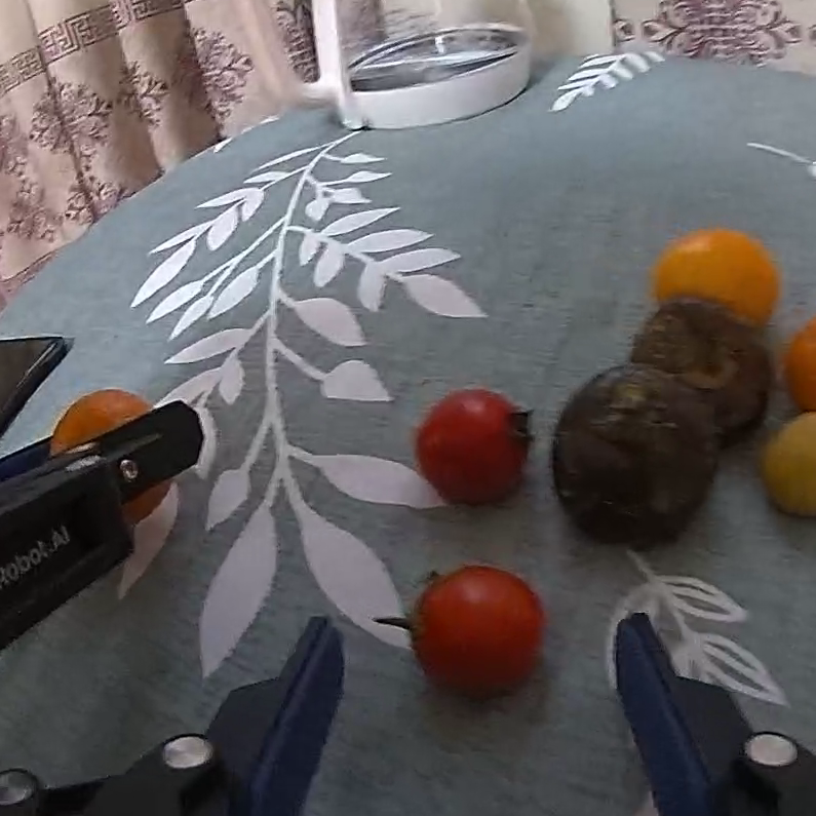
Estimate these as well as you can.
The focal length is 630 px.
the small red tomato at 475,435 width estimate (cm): 2.8
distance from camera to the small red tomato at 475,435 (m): 0.154
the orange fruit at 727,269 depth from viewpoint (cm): 17.5
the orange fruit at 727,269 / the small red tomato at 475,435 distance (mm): 95
